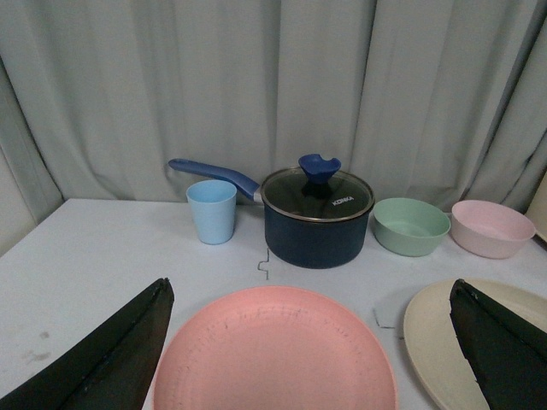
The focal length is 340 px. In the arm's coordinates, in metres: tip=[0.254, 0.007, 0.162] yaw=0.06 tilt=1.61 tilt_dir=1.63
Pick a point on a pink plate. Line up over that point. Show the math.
Pink plate: pixel (265, 348)
Spot straight below the gripper: below the image
Offset right in the image ≈ -0.009 m
Offset up in the image ≈ 0.187 m
Image right, in the arm's axes = (cos(yaw), sin(yaw)) = (cos(0.06), sin(0.06)) = (0.998, 0.060)
Image up, in the arm's axes = (-sin(yaw), cos(yaw)) = (-0.060, 0.998)
Move = offset right × image right + offset up × image up = -0.009 × (0.998, 0.060) + 0.187 × (-0.060, 0.998) = (-0.020, 0.186) m
Goal = tip + move = (0.254, 0.007) + (-0.020, 0.186) = (0.234, 0.193) m
Distance to move = √((-0.020)² + 0.186²) = 0.187 m
Already lined up (within 0.02 m)? 0.187 ≥ 0.02, so no
